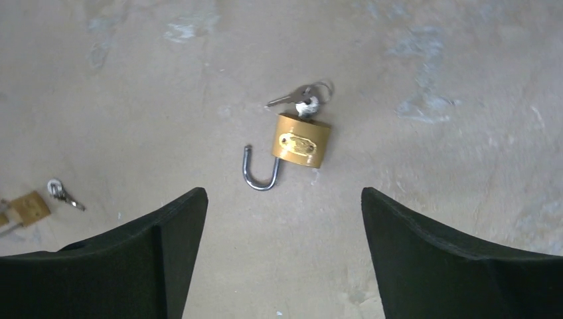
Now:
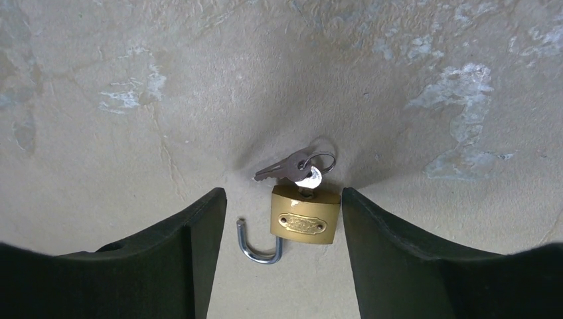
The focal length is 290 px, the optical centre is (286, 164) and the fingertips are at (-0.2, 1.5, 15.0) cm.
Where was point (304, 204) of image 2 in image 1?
[301, 125]
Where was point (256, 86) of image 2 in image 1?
[282, 29]
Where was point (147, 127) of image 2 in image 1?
[194, 55]
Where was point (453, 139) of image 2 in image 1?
[417, 84]
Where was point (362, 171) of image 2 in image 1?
[350, 106]
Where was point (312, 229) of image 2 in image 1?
[305, 150]
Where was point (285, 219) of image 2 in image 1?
[285, 139]
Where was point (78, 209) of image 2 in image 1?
[117, 127]
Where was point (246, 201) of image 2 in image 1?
[256, 128]
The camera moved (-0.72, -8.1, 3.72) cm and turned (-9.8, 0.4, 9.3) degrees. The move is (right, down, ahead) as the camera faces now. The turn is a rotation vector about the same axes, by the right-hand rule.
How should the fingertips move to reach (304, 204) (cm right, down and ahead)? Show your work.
In image 1: (301, 125)
Lens distortion: small
Corrected for the turn = (301, 125) rotated by (9.8, -0.4, -9.3) degrees = (289, 71)
Shift in y = 71 - 204 = -133 px
Pixels from centre = 71 - 164 = -93 px
Depth = (focal length · move down - pixels from centre · move ahead) / shift = (290 · (-8.1) - (-93) · 3.72) / (-133) = (-2349 - (-345.96)) / (-133) = -2003.04 / (-133) = 15.1 cm
Right of the camera = (x - centre x) · depth / focal length = (304 - 286) · 15.1 / 290 = 0.9 cm
Down from the camera = (y - centre y) · depth / focal length = (204 - 164) · 15.1 / 290 = 2.1 cm
From the fingertips = (right, down, depth) - fingertips = (0.9, 2.1, 15.1) - (-0.2, 1.5, 15.0) = (1.1, 0.6, 0.1) cm
Between the fingers? yes
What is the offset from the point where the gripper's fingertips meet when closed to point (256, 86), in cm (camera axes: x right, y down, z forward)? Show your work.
In image 1: (282, 29)
Lens distortion: small
Corrected for the turn = (282, 29) rotated by (9.8, -0.4, -9.3) degrees = (251, -34)
Shift in y = -34 - 86 = -120 px
Pixels from centre = -34 - 164 = -198 px
Depth = (focal length · move down - pixels from centre · move ahead) / shift = (290 · (-8.1) - (-198) · 3.72) / (-120) = (-2349 - (-736.56)) / (-120) = -1612.44 / (-120) = 13.4 cm
Right of the camera = (x - centre x) · depth / focal length = (256 - 286) · 13.4 / 290 = -1.4 cm
Down from the camera = (y - centre y) · depth / focal length = (86 - 164) · 13.4 / 290 = -3.6 cm
From the fingertips = (right, down, depth) - fingertips = (-1.4, -3.6, 13.4) - (-0.2, 1.5, 15.0) = (-1.2, -5.1, -1.6) cm
Between the fingers? no
